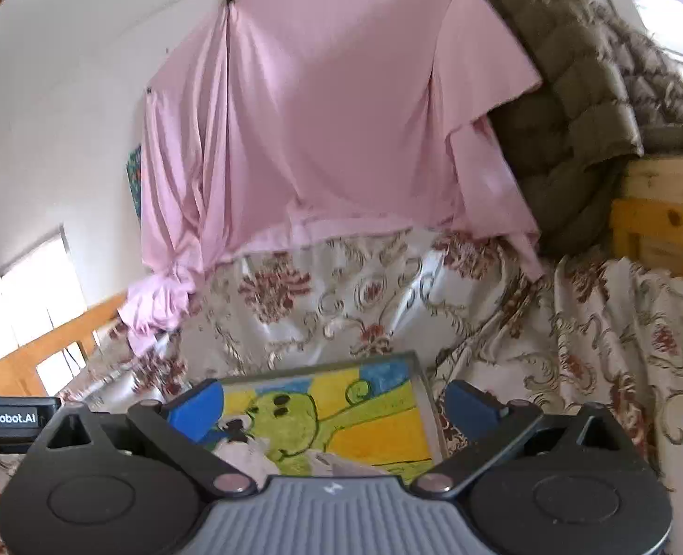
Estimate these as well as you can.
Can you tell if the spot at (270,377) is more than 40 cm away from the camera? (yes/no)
yes
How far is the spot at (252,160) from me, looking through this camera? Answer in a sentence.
The distance from the camera to the spot at (252,160) comes out to 97.1 cm.
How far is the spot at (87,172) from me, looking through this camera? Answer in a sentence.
From the lens, the spot at (87,172) is about 113.5 cm away.
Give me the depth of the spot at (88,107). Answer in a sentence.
From the lens, the spot at (88,107) is about 107.1 cm away.
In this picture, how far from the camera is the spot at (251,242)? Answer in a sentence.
The distance from the camera to the spot at (251,242) comes out to 80.4 cm.
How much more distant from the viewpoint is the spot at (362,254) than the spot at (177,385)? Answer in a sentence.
Taking the spot at (177,385) as the reference, the spot at (362,254) is farther away by 15.3 cm.
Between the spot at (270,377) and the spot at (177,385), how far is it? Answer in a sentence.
The distance of the spot at (177,385) from the spot at (270,377) is about 17.2 cm.
